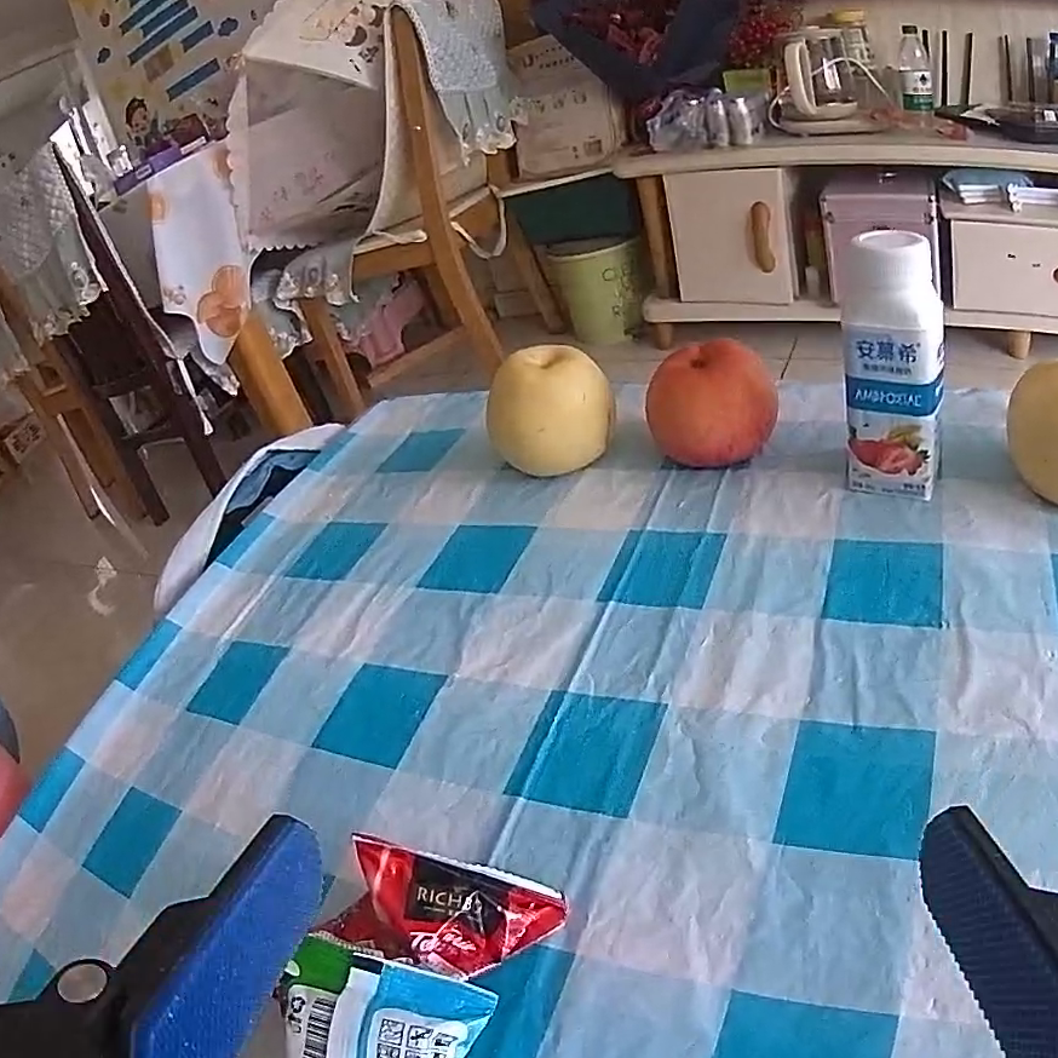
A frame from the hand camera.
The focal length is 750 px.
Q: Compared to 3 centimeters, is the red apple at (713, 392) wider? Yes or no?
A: Yes.
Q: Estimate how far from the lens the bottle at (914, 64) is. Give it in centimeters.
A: That's 111.7 centimeters.
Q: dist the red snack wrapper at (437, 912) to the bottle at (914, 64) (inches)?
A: About 64.0 inches, straight-line.
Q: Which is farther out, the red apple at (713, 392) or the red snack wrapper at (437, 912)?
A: The more distant is the red apple.
